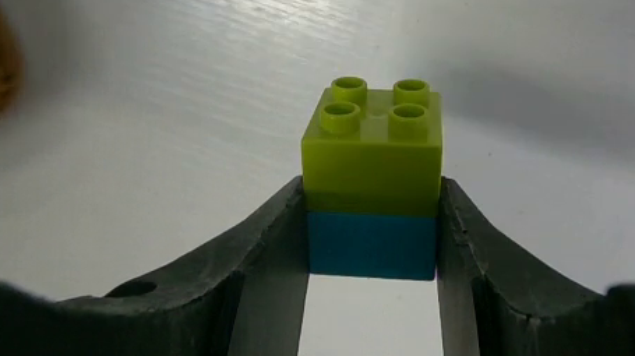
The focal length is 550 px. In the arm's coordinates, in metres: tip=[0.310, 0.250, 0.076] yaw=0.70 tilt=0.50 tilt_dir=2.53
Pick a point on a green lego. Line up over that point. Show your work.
Green lego: pixel (371, 143)
Spot straight below the gripper: (373, 190)
Gap right in the picture: about 0.004 m
Gap up in the picture: about 0.023 m
Picture right, in the arm's axes = (cos(yaw), sin(yaw)) = (cos(0.70), sin(0.70)) = (0.765, 0.644)
Picture up, in the arm's axes = (-sin(yaw), cos(yaw)) = (-0.644, 0.765)
Move = gap right * picture right + gap up * picture up = 0.004 * (0.765, 0.644) + 0.023 * (-0.644, 0.765) = (-0.012, 0.020) m
Goal = tip + move = (0.310, 0.250) + (-0.012, 0.020) = (0.298, 0.270) m
Length of the move = sqrt((-0.012)^2 + 0.020^2) = 0.023 m
Lined up already (within 0.02 m)? 0.023 >= 0.02, so no
